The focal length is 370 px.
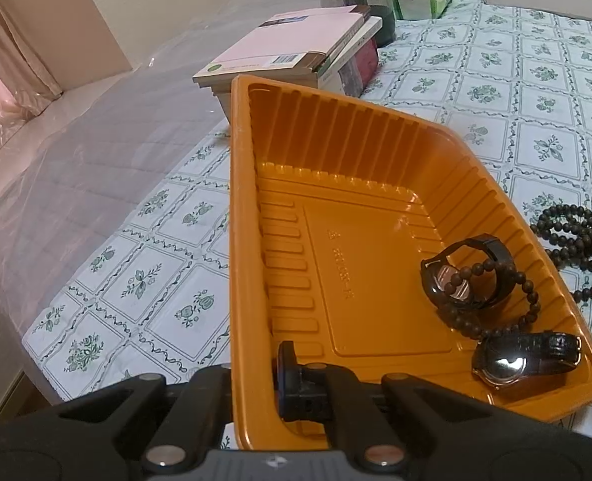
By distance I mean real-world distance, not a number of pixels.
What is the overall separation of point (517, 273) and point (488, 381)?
0.070 meters

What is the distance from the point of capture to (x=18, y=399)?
90.6 centimetres

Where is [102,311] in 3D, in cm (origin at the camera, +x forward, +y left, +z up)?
(34.6, 20.1, -7.2)

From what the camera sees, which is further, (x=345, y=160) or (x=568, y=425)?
(x=345, y=160)

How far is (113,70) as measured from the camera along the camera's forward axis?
113.1cm

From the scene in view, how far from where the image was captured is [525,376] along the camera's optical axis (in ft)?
0.563

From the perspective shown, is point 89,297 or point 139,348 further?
point 89,297

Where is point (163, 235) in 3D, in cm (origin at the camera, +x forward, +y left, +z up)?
(40.5, 15.0, 0.7)

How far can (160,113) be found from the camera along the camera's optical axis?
66.1cm

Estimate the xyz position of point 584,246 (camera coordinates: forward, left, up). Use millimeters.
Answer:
(234, -233, -1)

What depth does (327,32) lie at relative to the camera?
0.428 metres

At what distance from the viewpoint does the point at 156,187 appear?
18.98 inches

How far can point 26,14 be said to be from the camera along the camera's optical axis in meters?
1.052

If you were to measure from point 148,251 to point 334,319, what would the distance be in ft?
0.859

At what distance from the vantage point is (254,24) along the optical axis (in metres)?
0.892

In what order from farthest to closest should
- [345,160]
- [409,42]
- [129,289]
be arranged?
[409,42], [129,289], [345,160]

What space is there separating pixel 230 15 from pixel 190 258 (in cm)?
105.7

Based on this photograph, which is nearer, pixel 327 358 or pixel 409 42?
pixel 327 358

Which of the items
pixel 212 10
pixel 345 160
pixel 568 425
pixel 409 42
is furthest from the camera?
pixel 212 10

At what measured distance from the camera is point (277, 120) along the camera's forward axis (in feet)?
0.934

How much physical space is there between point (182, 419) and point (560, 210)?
1.110 ft

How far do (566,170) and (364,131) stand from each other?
217mm

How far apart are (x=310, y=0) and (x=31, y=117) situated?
133.5cm
